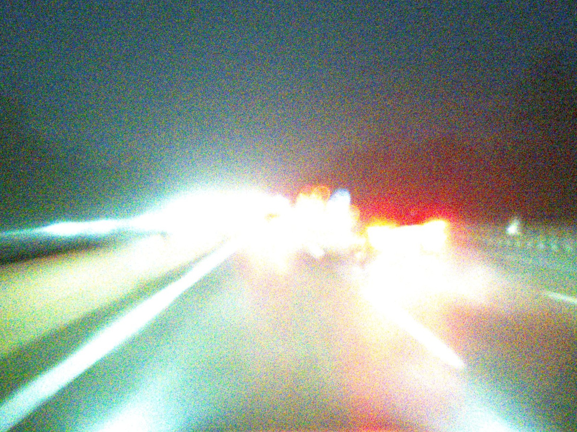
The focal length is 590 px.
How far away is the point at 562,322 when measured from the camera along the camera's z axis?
8.55 meters

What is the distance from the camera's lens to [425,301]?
10734 mm

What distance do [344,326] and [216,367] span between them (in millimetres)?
2727

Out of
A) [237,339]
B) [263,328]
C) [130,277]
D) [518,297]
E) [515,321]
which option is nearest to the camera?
[237,339]

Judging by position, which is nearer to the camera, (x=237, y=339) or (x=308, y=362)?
(x=308, y=362)

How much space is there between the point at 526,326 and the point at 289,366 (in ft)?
12.8

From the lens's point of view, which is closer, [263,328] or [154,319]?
[263,328]

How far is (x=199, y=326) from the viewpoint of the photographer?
8.27m

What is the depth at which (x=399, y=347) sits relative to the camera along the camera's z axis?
23.3ft

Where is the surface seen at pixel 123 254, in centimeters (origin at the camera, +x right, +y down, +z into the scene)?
(-336, 74, 1199)

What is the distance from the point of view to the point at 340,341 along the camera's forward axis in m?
7.33

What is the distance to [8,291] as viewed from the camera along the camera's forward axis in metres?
6.86

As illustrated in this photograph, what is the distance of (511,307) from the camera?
32.7 feet

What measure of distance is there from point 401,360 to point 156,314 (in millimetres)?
4507

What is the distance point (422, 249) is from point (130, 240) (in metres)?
6.99

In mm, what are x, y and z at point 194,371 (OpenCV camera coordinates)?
(-949, 1497, 5942)

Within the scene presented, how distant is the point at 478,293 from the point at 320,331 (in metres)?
5.23

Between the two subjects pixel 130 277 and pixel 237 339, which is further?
pixel 130 277

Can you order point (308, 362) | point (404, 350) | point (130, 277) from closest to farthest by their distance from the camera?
point (308, 362), point (404, 350), point (130, 277)

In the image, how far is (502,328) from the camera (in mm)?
8249

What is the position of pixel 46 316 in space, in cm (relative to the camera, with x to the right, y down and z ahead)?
(-315, 125, 768)

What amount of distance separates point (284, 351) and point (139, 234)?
8933mm

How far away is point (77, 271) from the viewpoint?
9342 mm
